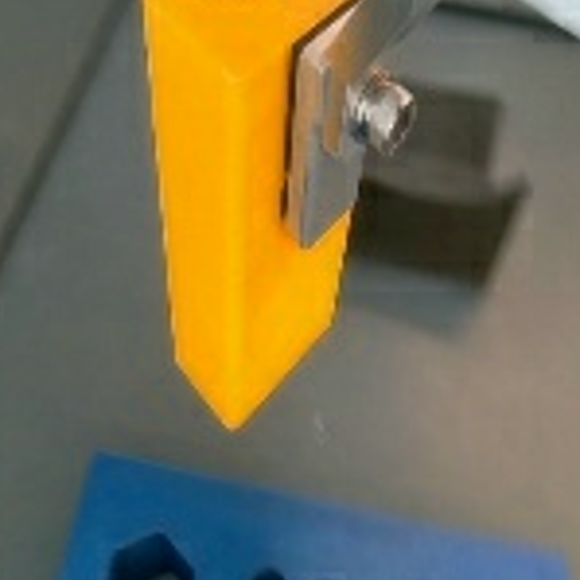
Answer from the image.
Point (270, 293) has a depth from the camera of 16.3 cm.
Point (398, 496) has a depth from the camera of 34.9 cm.
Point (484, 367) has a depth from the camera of 39.0 cm.
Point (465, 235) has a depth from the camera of 39.0 cm.
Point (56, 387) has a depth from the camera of 36.6 cm.
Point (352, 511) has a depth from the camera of 29.2 cm.
